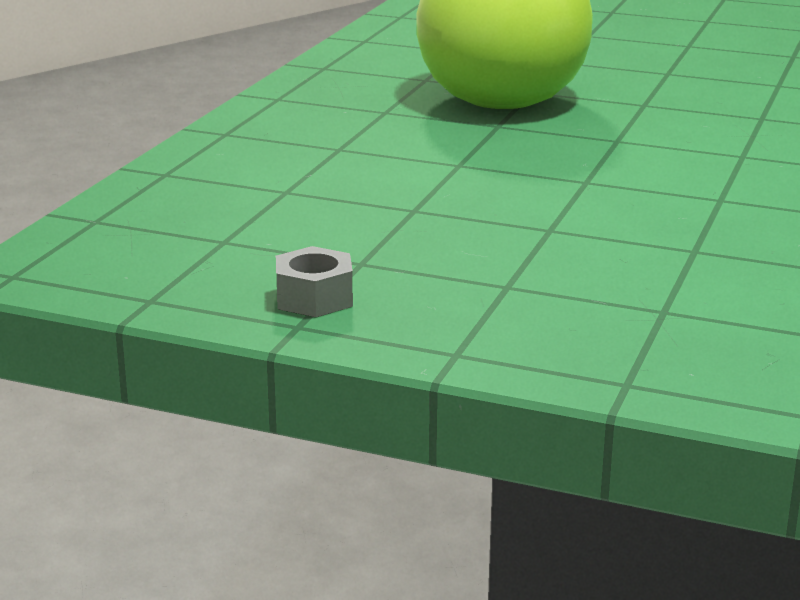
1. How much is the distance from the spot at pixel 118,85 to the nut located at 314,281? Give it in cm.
269.9 cm
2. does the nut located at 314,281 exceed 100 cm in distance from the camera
No
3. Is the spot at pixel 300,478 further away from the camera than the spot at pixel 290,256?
Yes
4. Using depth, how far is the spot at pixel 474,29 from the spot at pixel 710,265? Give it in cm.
18.0 cm
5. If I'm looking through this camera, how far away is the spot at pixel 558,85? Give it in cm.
68.5 cm
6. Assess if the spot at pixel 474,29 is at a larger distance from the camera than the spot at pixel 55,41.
No
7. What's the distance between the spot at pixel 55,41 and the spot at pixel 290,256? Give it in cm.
281.0 cm
